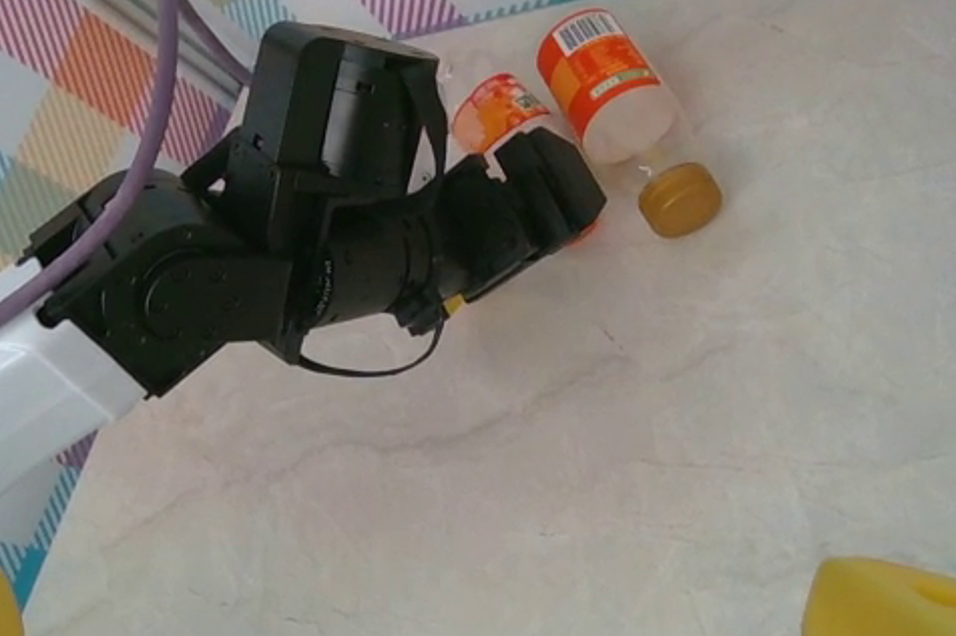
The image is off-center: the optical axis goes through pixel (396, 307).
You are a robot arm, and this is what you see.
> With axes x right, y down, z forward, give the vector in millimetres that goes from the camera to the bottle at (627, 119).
(131, -107, 446)
